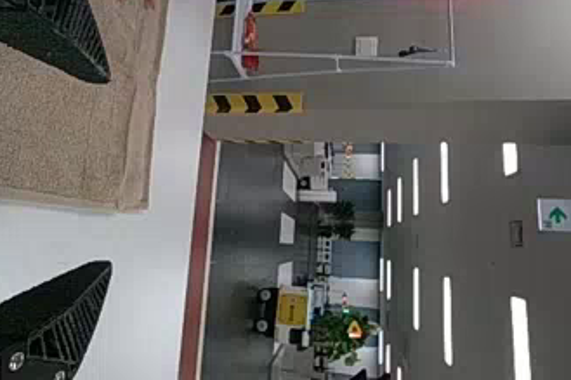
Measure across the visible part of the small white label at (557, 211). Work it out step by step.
True span: about 21.9 cm
Opposite edges: (557, 200), (557, 231)
Apparent span = 231 - 200 = 31 px
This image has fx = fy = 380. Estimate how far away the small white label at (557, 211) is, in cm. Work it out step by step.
Distance = focal length * true span / apparent span = 380 * 21.9 / 31 = 268.5 cm
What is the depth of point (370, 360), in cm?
1078.3
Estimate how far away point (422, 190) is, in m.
7.71
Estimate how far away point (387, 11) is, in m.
2.22
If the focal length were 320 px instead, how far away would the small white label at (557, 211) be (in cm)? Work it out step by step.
Distance = focal length * true span / apparent span = 320 * 21.9 / 31 = 226.1 cm
